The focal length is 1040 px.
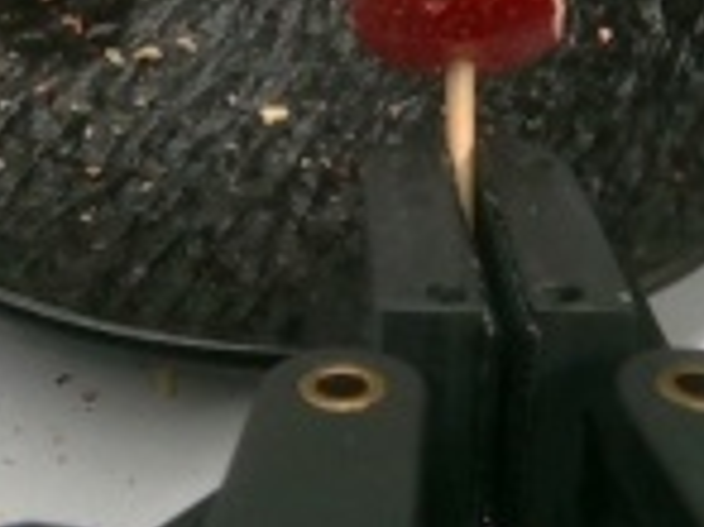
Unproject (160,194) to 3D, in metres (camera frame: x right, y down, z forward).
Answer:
(-0.029, -0.011, 0.156)

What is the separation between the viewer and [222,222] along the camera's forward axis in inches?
6.05

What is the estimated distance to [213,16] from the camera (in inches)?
7.26

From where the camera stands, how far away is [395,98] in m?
0.178

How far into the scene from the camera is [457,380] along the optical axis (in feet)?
0.263

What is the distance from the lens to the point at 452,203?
0.094 m

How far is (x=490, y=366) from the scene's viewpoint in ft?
0.270

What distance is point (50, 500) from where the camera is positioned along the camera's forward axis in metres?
0.144

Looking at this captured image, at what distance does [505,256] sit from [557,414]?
1.4cm

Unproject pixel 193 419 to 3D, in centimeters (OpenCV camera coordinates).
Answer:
(-2.3, 2.2, 15.2)

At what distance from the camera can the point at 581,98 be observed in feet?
0.588

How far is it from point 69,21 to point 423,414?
5.18 inches

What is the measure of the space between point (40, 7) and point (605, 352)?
136 millimetres

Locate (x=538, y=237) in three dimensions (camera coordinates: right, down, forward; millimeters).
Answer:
(16, -2, 87)

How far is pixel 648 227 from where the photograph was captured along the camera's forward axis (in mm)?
155
